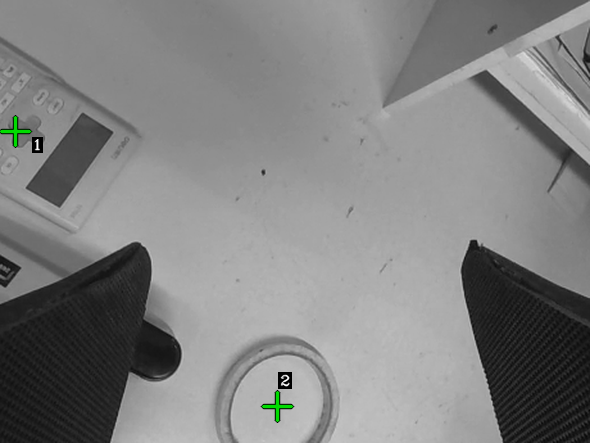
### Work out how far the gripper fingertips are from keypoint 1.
25 centimeters

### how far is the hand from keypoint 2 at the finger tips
26 centimeters

